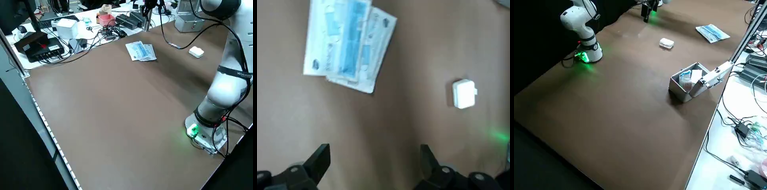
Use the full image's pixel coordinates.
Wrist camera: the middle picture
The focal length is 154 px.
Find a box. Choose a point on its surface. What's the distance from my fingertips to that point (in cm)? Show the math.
Where the fingertips would meet: at (376, 147), depth ≈ 15.6 cm
Box: at (463, 93), depth ≈ 60.1 cm
Forward = object depth - fingertip depth = 60.1 - 15.6 = 44.5 cm
Right of the fingertips ≈ 32.1 cm
Down from the fingertips ≈ -6.5 cm
Straight-line distance = √(forward² + right² + down²) = √(44.5² + 32.1² + (-6.5)²) = 55.3 cm
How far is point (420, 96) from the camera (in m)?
0.580
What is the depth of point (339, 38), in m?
0.415
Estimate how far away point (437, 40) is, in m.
0.549
